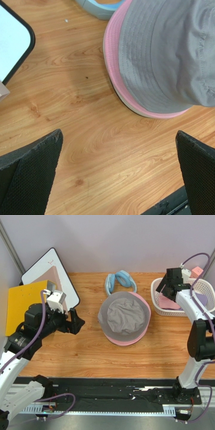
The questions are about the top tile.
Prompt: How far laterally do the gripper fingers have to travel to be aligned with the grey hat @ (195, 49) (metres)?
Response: right 0.087 m

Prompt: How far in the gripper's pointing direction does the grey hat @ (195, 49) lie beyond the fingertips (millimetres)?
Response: roughly 115 mm

